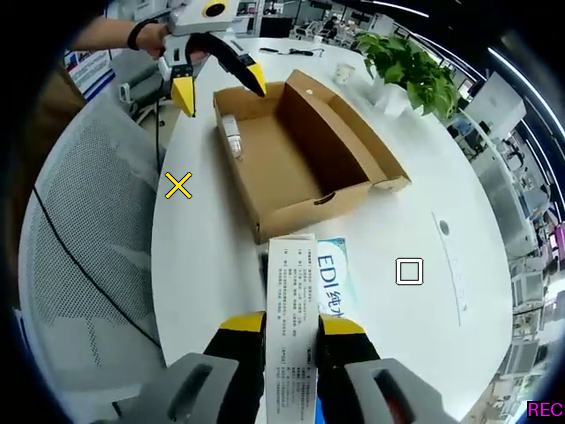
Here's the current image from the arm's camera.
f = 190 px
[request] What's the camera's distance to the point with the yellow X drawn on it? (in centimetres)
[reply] 27.4 cm, roughly.
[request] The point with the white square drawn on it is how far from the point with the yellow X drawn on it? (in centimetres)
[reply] I'd say 43.5 cm.
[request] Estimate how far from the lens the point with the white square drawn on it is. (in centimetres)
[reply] Somewhere near 28.2 cm.
